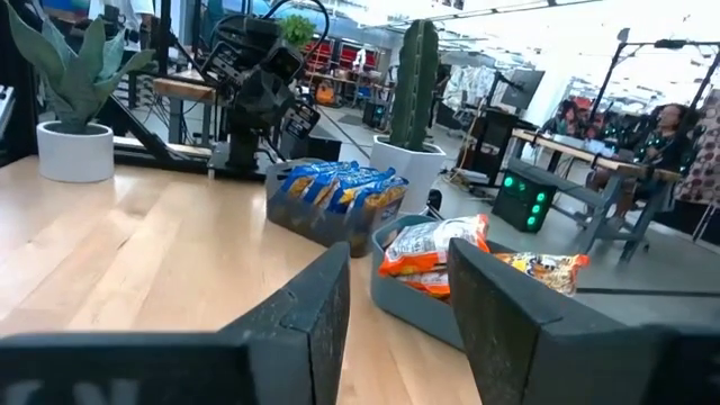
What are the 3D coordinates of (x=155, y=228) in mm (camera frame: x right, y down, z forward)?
(-270, 34, 486)

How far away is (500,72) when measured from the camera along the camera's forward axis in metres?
3.69

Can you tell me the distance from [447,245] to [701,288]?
11.909 ft

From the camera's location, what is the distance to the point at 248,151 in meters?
0.72

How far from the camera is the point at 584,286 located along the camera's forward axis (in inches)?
97.29

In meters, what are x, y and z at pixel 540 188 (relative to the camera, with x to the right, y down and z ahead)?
(1.551, -0.128, 3.083)

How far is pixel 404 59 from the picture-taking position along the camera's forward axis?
0.63m

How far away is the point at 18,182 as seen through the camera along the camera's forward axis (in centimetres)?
52.7

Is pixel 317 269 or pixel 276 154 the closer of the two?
pixel 317 269

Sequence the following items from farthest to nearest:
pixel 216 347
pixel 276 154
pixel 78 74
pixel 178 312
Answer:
pixel 276 154 > pixel 78 74 > pixel 178 312 > pixel 216 347

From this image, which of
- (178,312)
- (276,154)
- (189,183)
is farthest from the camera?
(276,154)

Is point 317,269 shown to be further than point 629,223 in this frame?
No

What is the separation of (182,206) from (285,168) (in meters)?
0.17

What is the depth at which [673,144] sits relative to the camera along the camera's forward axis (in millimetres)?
3077

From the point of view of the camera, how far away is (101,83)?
54.9 centimetres

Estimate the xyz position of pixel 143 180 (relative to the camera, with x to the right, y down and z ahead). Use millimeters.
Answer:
(-368, -39, 623)

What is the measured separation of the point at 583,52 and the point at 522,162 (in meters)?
1.75

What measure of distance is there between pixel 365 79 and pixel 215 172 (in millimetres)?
4590

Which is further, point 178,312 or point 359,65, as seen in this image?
point 359,65

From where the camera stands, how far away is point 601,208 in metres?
2.86

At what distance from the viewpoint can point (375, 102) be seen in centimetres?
505.2

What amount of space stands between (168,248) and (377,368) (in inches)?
11.55

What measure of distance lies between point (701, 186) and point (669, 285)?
198.9 cm
